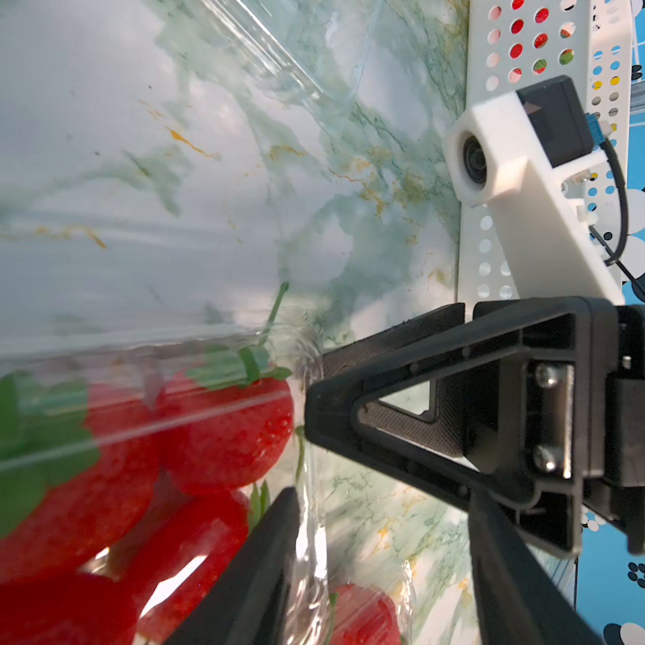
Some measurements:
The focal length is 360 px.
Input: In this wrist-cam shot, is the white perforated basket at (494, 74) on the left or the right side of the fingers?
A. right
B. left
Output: A
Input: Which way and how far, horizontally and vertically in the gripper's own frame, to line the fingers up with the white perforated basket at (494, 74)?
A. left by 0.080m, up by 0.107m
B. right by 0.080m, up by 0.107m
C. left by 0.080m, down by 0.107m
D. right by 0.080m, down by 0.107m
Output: B
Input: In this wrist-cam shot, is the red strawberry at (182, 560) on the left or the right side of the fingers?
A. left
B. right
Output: A
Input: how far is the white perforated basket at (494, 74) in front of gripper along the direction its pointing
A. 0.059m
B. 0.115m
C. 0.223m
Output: C
